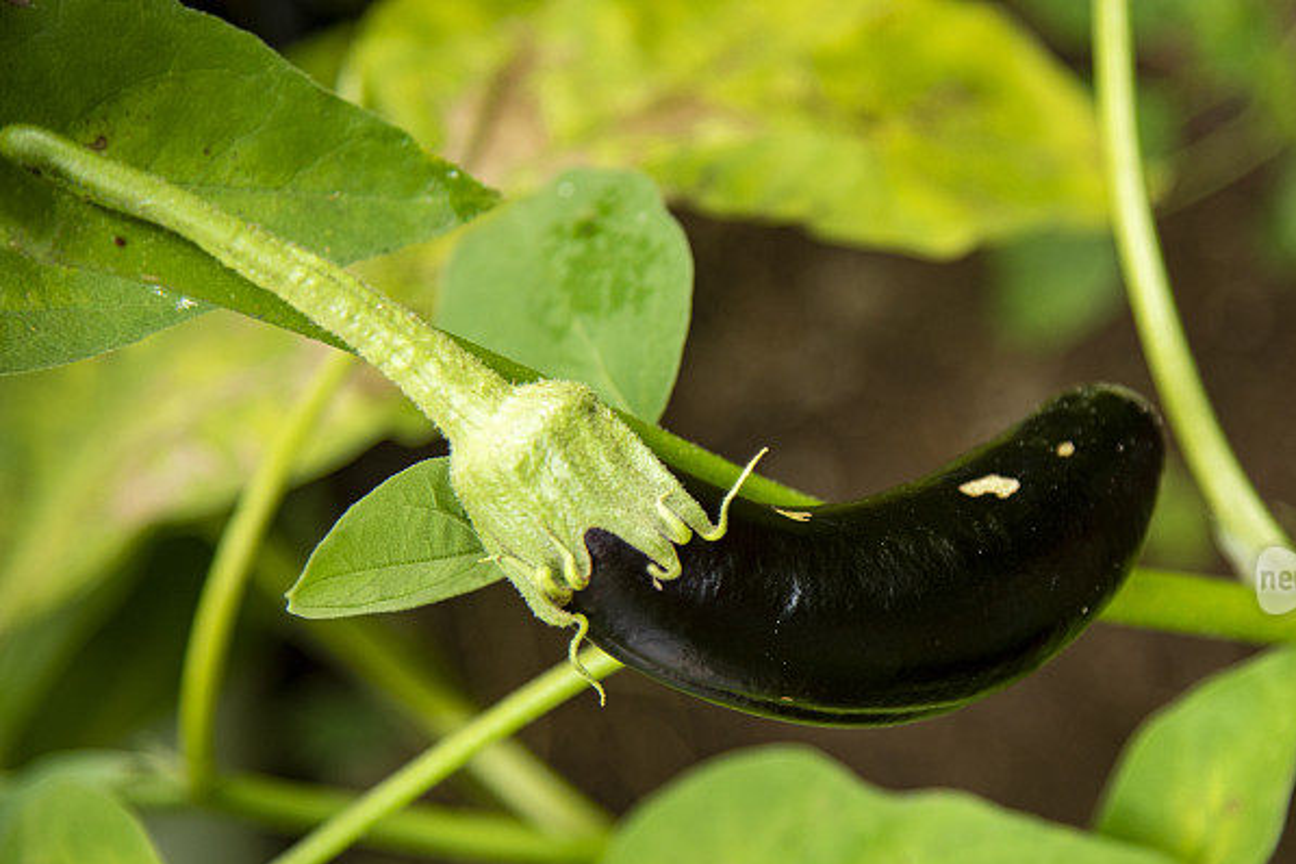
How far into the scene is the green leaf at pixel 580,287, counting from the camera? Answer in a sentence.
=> The camera is separated from the green leaf at pixel 580,287 by 15.9 in.
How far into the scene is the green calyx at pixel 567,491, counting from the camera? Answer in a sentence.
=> The camera is separated from the green calyx at pixel 567,491 by 12.8 in.
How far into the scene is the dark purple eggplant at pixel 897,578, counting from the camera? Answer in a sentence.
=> The camera is separated from the dark purple eggplant at pixel 897,578 by 13.4 in.
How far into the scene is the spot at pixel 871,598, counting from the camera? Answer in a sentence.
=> The camera is separated from the spot at pixel 871,598 by 13.3 in.
